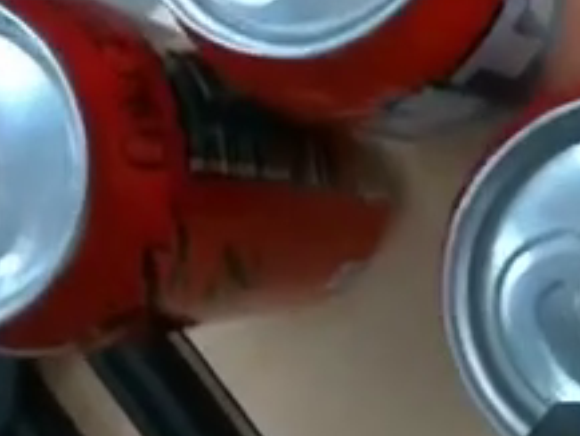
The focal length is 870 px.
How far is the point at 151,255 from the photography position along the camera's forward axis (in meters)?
0.152

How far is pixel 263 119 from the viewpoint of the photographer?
0.592ft

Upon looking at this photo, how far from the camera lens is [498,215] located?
12.7 cm

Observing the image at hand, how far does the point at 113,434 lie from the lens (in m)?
0.339

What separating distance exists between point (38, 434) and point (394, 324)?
15.5 cm

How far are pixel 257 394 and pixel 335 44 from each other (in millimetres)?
161

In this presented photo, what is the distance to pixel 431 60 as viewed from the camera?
0.131 metres

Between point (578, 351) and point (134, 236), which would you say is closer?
point (578, 351)

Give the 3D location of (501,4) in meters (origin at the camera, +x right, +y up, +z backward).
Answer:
(0.032, 0.033, -0.131)

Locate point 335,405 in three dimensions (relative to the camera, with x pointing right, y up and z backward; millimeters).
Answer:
(13, -55, -255)

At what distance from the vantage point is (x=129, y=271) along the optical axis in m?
0.151

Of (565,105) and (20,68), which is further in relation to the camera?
(20,68)

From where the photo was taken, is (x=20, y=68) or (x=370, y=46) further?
(x=20, y=68)

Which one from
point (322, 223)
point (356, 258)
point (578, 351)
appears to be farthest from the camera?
point (356, 258)

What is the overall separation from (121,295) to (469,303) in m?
0.059

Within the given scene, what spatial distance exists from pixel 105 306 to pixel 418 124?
6.1 centimetres

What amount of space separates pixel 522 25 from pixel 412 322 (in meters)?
0.120

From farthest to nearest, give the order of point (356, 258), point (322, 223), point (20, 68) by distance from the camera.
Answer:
point (356, 258), point (322, 223), point (20, 68)

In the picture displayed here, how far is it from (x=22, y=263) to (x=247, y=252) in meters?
0.043

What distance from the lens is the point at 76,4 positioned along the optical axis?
0.157 meters

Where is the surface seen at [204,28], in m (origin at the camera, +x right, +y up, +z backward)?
(-0.011, 0.027, -0.134)

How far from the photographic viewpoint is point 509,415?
0.402ft

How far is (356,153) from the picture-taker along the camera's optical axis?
0.221 metres
